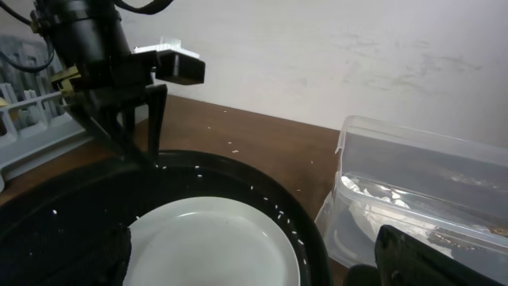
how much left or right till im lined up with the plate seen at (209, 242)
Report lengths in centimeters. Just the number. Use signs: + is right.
-4.8

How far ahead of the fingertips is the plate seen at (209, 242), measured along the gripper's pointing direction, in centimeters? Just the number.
14.2

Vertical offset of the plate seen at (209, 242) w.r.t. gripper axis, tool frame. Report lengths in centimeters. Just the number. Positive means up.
-15.0

